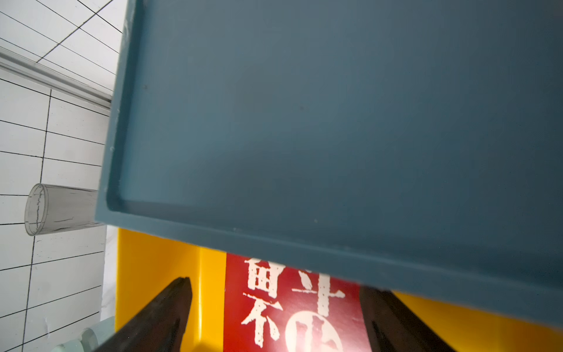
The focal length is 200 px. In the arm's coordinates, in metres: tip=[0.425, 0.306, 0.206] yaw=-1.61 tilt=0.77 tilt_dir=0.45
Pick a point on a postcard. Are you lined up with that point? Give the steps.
Postcard: pixel (289, 313)
Going straight down, the gripper lands at: (296, 272)
Offset right in the image ≈ -0.006 m
Offset up in the image ≈ -0.024 m
Image right, in the arm's axes = (cos(yaw), sin(yaw)) = (cos(-1.61), sin(-1.61)) = (-0.039, -0.999)
Image up, in the arm's axes = (-sin(yaw), cos(yaw)) = (0.999, -0.039)
Move = offset right × image right + offset up × image up = -0.006 × (-0.039, -0.999) + (-0.024) × (0.999, -0.039) = (-0.024, 0.007) m
Target = tip + move = (0.425, 0.306) + (-0.024, 0.007) = (0.401, 0.313) m
Length of the move = √((-0.024)² + 0.007²) = 0.025 m
Lined up (within 0.02 m)? 0.025 ≥ 0.02, so no
